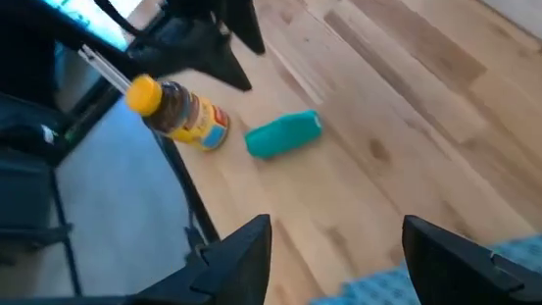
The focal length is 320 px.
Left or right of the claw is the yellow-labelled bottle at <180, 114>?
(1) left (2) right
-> 1
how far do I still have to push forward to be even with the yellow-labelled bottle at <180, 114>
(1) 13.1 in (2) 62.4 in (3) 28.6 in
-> 1
